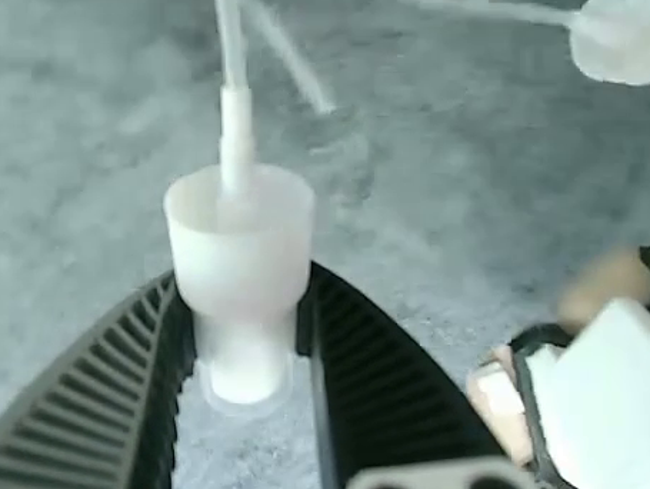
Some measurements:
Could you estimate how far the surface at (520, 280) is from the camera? 21.4 cm
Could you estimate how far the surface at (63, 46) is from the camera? 16.4 cm
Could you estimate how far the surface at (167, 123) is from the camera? 17.7 cm
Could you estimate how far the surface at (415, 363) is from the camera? 10.2 cm
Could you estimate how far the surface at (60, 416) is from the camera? 8.8 cm
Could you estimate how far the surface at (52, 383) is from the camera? 9.3 cm
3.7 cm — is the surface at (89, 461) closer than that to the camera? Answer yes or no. no
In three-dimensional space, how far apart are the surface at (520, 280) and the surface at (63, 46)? 15.5 cm
